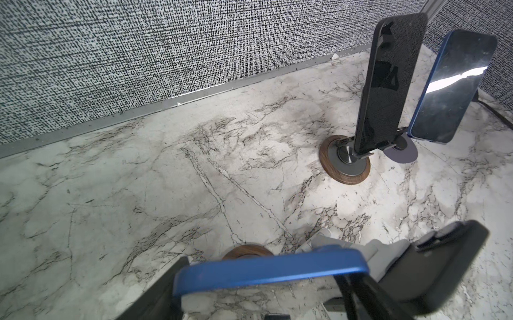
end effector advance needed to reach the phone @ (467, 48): 23.3 centimetres
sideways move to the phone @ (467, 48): right by 29.4 centimetres
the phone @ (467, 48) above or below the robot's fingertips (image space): above
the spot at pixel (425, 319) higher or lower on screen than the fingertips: lower
